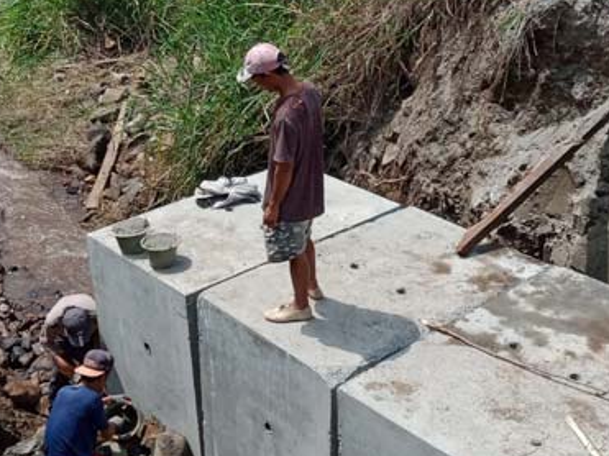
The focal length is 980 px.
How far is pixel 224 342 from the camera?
177 inches

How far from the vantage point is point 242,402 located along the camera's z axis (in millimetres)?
4494

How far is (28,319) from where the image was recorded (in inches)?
253

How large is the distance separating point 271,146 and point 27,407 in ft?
8.58

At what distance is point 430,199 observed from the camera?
20.1 feet

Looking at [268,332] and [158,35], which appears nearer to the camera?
[268,332]

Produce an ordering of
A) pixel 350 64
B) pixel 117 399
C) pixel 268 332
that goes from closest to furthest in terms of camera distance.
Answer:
pixel 268 332
pixel 117 399
pixel 350 64

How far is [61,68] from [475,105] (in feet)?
16.6

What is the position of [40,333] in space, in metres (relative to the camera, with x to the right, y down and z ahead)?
(-1.70, 0.68, 6.30)

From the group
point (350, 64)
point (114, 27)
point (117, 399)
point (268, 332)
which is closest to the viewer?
point (268, 332)

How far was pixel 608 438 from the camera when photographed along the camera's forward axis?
3.50m

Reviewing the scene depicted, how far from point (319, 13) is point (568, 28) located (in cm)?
210

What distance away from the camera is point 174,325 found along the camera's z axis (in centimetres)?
474

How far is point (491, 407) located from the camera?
12.2 feet

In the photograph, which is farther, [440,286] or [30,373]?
[30,373]

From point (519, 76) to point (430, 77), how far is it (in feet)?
2.55

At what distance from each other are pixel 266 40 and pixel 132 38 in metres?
2.99

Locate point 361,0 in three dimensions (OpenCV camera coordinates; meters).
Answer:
(0.41, -1.61, 6.92)

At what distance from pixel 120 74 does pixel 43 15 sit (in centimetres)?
133

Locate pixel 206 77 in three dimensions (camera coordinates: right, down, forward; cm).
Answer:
(-76, -115, 749)

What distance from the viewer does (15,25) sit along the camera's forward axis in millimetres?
10259

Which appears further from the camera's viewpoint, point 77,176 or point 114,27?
point 114,27

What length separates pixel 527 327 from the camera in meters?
4.18
